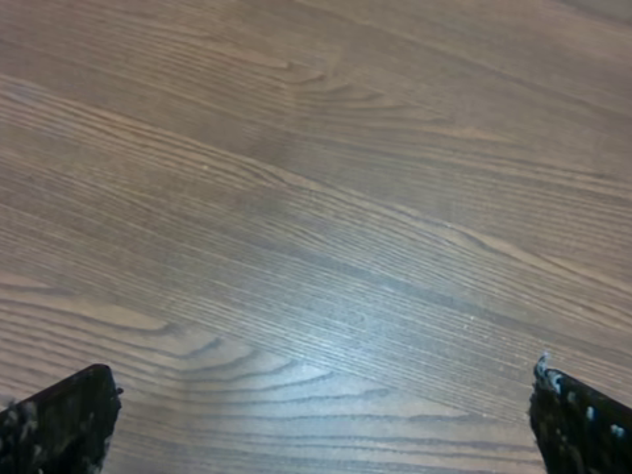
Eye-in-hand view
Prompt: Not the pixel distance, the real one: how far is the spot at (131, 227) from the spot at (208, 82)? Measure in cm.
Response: Approximately 16.4 cm.

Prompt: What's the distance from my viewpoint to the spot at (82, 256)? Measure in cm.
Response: Approximately 34.6 cm.

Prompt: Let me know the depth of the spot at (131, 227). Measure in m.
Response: Approximately 0.360 m.

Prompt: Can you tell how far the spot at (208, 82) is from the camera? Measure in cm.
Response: I'd estimate 42.3 cm.

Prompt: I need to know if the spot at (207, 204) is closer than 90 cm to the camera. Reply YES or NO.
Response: YES

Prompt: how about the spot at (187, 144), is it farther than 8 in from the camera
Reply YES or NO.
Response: YES

